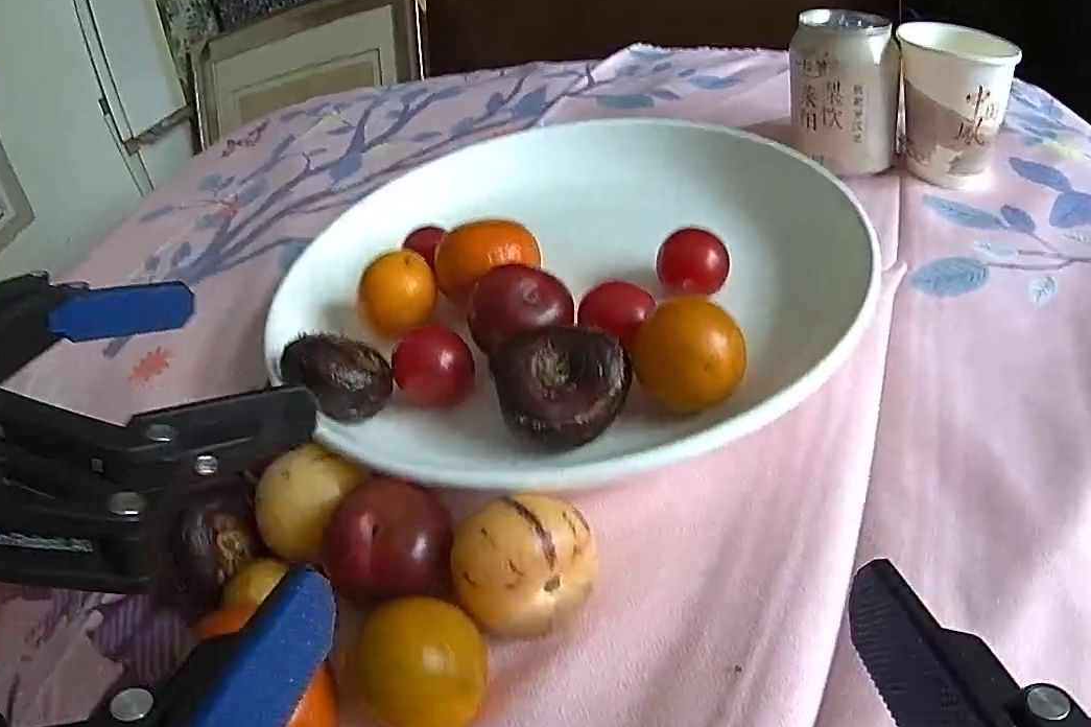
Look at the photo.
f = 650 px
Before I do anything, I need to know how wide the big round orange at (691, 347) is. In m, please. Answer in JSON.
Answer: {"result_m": 0.035}
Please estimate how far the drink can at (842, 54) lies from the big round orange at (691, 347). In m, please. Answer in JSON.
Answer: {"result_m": 0.215}
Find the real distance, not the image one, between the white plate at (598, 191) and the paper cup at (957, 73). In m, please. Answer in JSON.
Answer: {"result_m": 0.205}
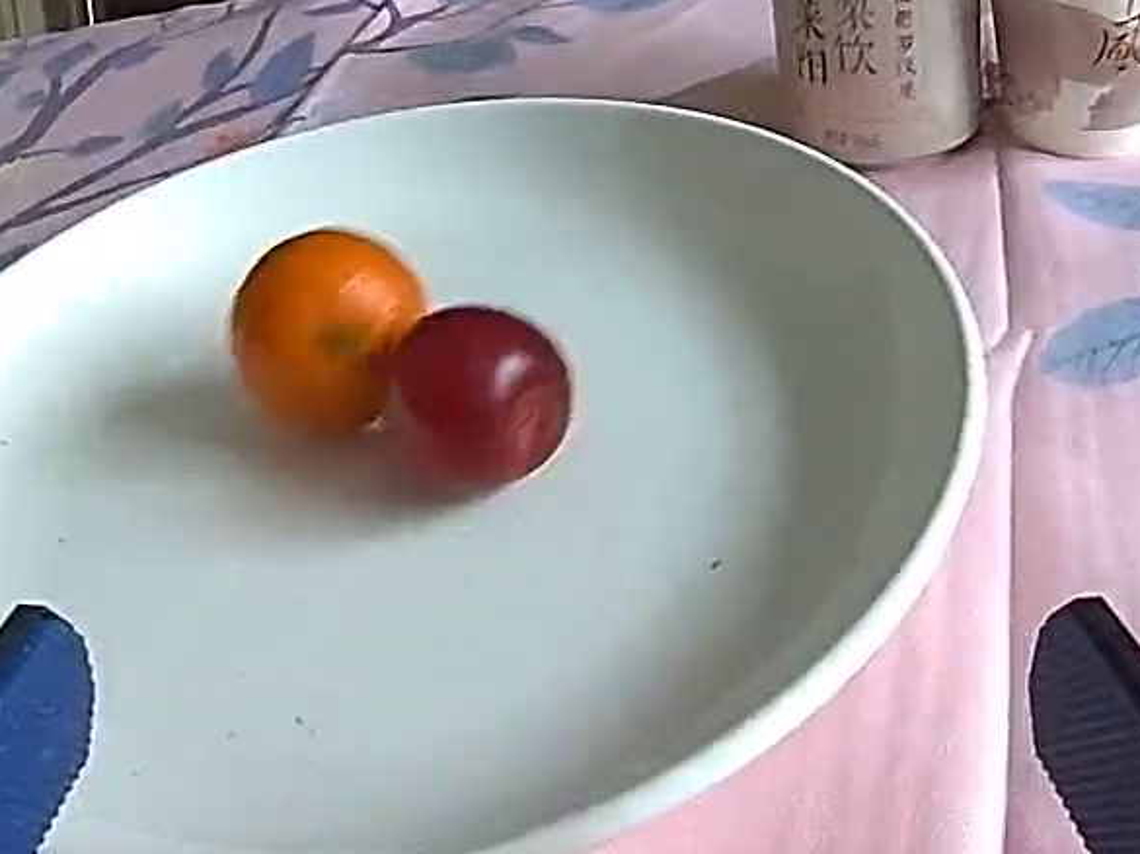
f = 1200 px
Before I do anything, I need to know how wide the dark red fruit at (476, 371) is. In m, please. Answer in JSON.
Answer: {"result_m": 0.037}
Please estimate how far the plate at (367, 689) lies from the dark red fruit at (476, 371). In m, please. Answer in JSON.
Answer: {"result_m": 0.067}
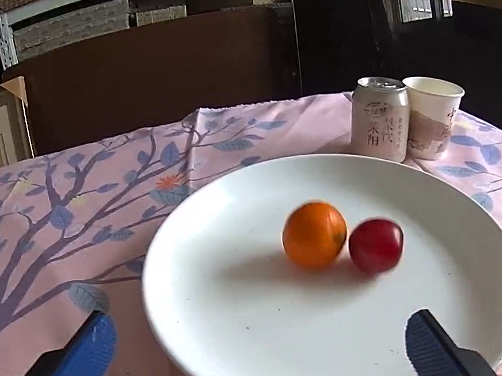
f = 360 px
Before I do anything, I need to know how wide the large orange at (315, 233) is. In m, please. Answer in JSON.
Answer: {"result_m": 0.042}
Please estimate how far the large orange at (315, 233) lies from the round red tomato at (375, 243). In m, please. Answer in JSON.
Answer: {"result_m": 0.041}
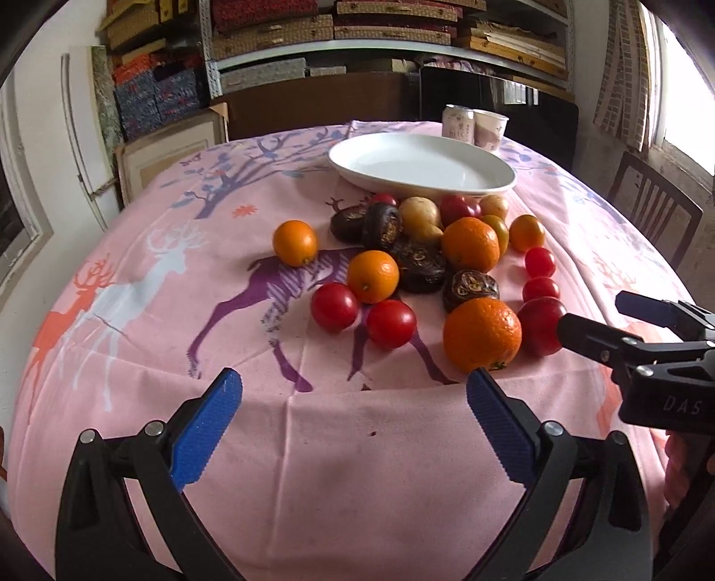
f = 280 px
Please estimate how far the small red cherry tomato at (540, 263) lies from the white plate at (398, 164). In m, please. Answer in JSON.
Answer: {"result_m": 0.292}
